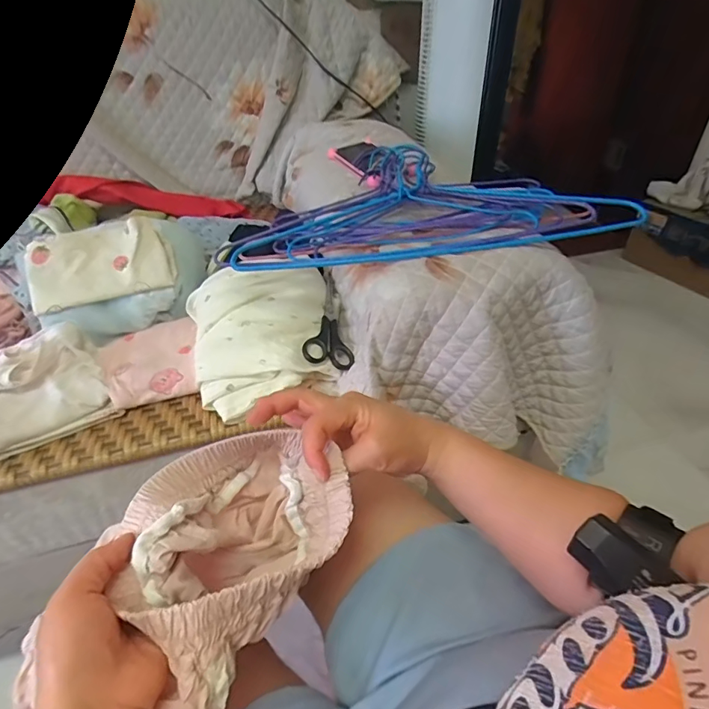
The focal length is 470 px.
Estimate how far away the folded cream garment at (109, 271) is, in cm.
66.0
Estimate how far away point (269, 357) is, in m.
0.570
